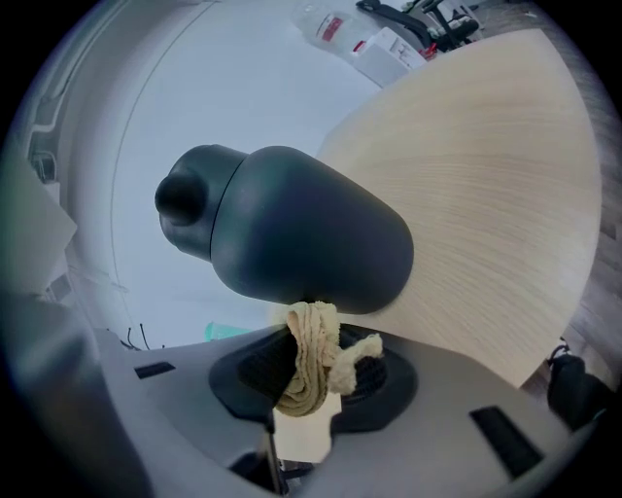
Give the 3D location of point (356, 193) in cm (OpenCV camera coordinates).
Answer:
(3.4, -4.5, 11.0)

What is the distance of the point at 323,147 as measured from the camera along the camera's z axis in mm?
775

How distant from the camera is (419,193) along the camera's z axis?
15.4cm

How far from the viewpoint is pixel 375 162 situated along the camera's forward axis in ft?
0.845

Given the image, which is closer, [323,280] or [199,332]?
[323,280]

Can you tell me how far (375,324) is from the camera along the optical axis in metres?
0.160

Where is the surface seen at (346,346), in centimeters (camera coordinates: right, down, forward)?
(2.2, 6.6, 8.8)

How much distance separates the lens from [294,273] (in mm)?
98

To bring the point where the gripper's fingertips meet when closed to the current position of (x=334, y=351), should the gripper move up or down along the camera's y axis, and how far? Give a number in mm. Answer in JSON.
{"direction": "down", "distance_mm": 19}

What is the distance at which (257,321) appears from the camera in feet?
4.167

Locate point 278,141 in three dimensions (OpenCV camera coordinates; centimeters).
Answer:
(-21.5, -66.3, 77.6)

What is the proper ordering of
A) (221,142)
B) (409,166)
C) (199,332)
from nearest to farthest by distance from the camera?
1. (409,166)
2. (221,142)
3. (199,332)

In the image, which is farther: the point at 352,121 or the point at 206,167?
the point at 352,121

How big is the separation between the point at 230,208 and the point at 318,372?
4.97 inches

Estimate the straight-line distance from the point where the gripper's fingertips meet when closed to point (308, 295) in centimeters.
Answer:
1.8

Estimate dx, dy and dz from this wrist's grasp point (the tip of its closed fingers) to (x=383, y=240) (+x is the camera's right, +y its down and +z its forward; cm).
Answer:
(6.6, -6.0, 1.1)

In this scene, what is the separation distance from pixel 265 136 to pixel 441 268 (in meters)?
1.029

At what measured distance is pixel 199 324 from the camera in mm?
1123

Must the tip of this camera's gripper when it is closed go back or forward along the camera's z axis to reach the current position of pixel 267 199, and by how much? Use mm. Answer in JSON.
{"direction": "back", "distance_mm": 25}

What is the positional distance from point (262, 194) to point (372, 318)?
179 millimetres

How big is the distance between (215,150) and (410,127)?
29.4 centimetres

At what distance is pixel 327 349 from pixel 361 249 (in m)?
0.078

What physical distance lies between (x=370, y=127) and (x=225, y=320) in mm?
1631

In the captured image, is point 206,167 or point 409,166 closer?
point 206,167

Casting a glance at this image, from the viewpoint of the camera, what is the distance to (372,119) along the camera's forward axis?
1.040 ft

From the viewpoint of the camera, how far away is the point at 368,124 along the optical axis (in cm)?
33.0

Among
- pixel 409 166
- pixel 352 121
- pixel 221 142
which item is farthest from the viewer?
pixel 221 142
